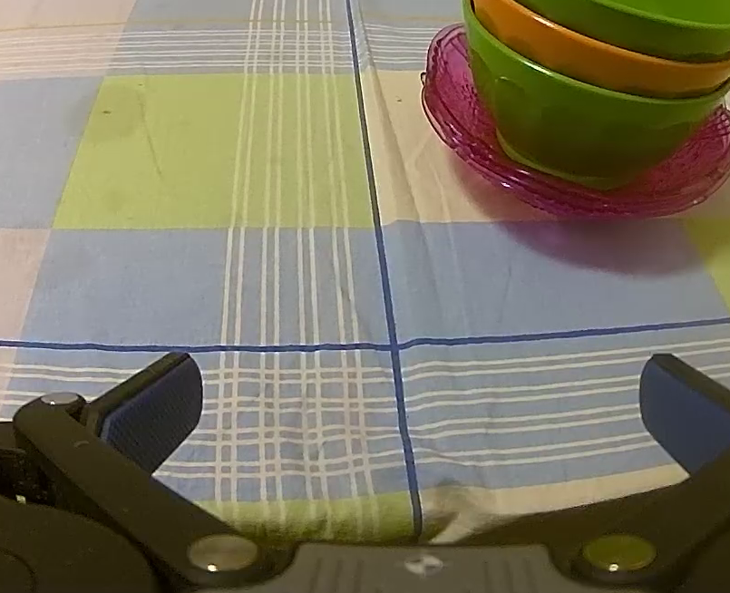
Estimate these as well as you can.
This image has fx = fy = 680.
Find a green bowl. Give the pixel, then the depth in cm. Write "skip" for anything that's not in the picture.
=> 585,129, 29 cm
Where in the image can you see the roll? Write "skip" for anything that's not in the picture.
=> skip
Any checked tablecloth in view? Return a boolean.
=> true
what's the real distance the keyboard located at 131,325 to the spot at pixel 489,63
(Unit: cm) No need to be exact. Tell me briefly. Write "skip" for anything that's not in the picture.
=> skip
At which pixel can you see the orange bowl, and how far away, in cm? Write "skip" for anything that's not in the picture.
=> 603,53, 25 cm
